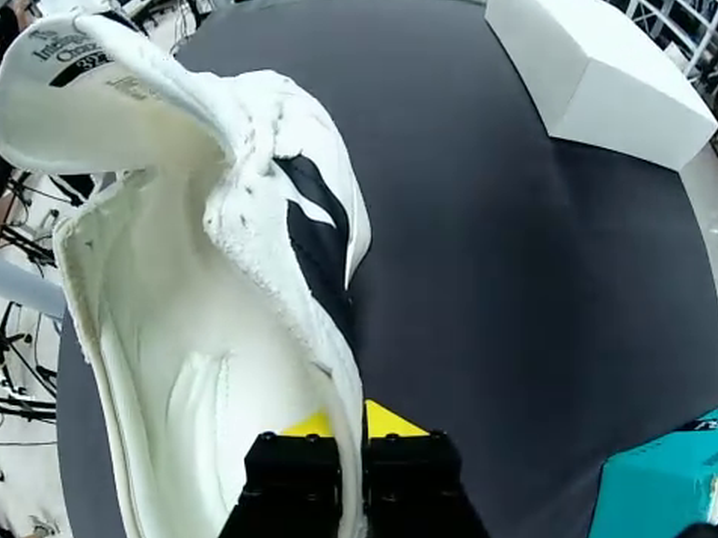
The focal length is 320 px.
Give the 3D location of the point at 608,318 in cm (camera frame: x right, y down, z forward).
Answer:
(26.5, 4.8, 25.6)

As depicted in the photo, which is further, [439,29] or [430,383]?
[439,29]

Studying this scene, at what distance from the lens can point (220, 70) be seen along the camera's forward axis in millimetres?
447

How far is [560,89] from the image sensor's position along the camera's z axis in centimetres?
28.8

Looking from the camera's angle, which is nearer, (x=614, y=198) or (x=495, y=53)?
(x=614, y=198)

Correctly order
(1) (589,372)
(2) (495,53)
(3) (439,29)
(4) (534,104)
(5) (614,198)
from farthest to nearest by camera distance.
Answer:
(3) (439,29)
(2) (495,53)
(4) (534,104)
(5) (614,198)
(1) (589,372)

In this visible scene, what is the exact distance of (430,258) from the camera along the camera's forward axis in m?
0.29

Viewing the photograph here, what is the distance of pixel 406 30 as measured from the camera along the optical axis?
1.469 feet

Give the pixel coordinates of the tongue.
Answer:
(91, 76)

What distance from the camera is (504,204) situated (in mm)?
310

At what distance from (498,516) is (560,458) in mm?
80

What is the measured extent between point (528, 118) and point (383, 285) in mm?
314

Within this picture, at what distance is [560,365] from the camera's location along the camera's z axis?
247 millimetres

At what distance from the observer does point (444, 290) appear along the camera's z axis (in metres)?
0.28

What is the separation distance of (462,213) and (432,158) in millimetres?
75

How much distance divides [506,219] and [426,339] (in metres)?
0.15

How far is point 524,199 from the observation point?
12.22 inches

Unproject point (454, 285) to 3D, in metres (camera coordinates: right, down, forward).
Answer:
(0.088, 0.015, 0.283)
